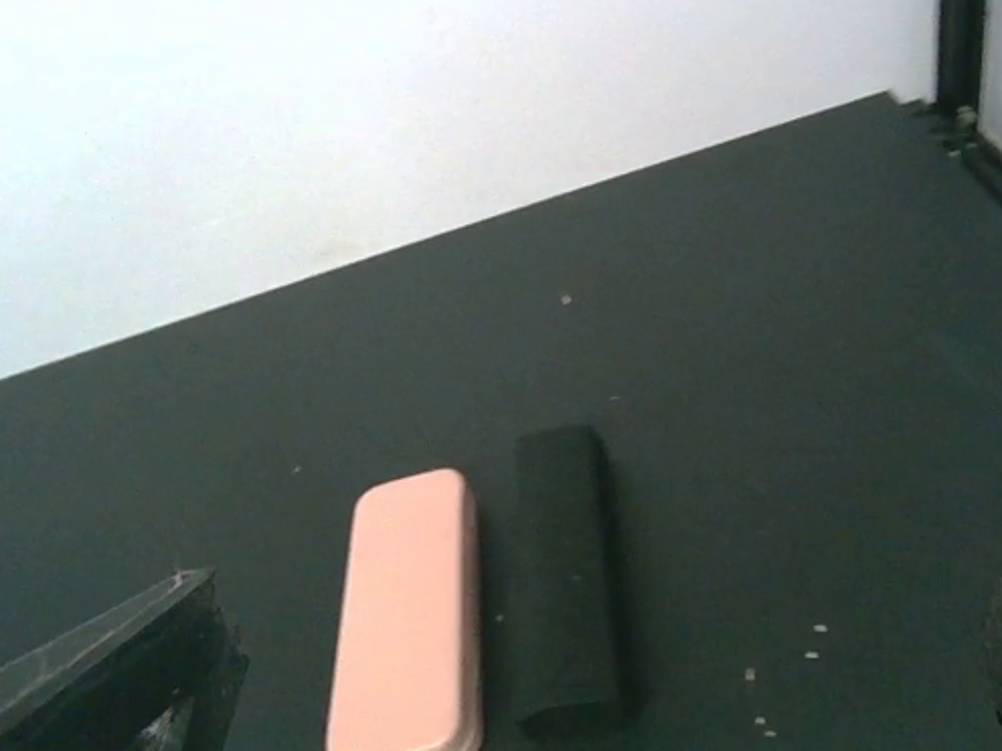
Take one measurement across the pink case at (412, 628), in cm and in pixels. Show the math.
True span ≈ 7.3 cm
Endpoints: (341, 628), (476, 628)
Apparent span = 476 - 341 = 135 px
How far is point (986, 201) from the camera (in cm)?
55.3
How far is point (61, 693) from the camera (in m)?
0.07
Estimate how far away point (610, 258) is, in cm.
62.5
